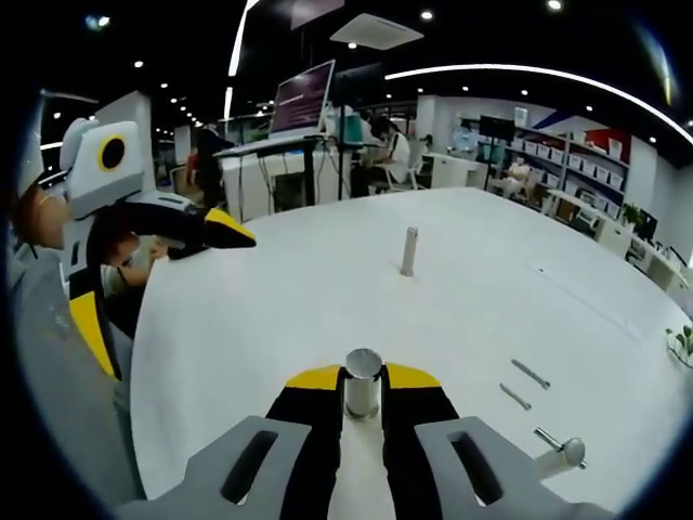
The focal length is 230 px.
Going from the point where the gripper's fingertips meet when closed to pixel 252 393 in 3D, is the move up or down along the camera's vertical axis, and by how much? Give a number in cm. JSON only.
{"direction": "down", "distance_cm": 4.0}

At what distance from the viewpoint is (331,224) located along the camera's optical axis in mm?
440

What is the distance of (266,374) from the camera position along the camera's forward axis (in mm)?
162

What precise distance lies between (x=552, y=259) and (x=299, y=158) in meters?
1.921

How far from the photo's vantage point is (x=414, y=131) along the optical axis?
16.658 ft

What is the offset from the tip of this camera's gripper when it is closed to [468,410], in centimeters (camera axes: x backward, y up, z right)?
(-1.0, -5.1, 8.1)

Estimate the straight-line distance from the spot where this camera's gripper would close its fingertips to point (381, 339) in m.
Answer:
0.081

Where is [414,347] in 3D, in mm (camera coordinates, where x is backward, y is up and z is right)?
(-195, -76, 51)

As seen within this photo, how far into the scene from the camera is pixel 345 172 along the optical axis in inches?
79.46

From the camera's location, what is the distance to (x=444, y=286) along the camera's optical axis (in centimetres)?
27.7

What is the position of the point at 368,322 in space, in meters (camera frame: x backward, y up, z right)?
(-0.222, -0.058, 0.010)

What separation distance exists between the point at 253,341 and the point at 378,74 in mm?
1974

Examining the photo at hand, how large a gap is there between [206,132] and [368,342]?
3.088 meters

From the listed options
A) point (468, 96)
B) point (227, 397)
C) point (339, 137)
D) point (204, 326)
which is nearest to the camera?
point (227, 397)

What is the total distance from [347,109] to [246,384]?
1976mm

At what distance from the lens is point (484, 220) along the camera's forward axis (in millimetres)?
525

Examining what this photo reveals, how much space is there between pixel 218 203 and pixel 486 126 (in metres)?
4.428

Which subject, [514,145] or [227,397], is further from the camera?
[514,145]

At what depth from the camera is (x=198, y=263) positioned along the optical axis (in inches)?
11.90

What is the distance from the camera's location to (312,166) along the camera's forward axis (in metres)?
0.768

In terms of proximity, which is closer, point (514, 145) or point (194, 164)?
point (194, 164)

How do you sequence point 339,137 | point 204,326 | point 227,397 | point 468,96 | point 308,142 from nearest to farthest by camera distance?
point 227,397 < point 204,326 < point 308,142 < point 339,137 < point 468,96

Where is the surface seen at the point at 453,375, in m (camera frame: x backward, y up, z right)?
(-0.166, -0.095, 0.080)

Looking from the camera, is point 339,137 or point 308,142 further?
point 339,137

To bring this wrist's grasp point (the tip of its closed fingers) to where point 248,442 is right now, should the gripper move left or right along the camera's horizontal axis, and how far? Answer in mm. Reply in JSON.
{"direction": "left", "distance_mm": 35}

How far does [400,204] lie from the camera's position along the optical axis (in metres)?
0.585

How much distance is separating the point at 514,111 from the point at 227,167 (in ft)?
18.096
